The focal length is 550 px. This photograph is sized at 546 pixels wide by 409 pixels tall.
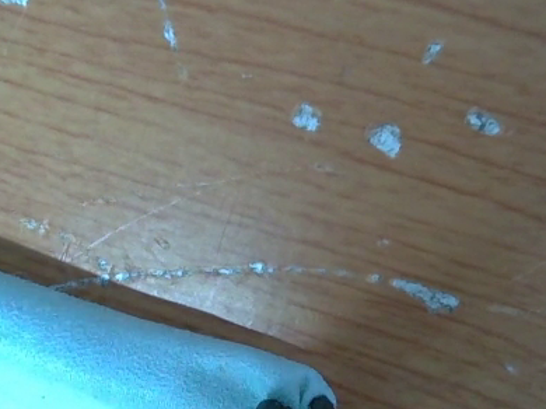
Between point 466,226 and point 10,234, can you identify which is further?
point 10,234

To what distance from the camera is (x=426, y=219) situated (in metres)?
0.081

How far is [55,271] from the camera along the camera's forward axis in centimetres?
10.0

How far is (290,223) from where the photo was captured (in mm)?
87

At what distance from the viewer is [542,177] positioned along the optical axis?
7.6 cm

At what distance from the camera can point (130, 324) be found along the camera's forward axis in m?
0.097

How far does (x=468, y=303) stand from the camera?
83mm

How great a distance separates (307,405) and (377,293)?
0.022m

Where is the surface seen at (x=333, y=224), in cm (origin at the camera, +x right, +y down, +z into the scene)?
(0.9, 0.3, 8.5)

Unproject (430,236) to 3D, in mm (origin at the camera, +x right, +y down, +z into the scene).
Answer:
(24, 5, 82)

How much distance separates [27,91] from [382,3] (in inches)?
2.34

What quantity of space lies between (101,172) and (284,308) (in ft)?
0.126

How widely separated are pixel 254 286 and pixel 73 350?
35mm

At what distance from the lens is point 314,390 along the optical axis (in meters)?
0.090

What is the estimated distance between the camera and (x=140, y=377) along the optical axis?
95 millimetres

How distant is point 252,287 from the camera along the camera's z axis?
91 mm

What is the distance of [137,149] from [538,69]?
61 millimetres

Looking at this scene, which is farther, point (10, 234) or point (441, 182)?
point (10, 234)

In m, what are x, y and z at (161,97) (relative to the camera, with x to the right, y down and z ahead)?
(-0.017, -0.017, 0.088)

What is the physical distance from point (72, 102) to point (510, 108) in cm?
6.8

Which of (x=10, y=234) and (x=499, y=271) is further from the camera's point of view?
(x=10, y=234)
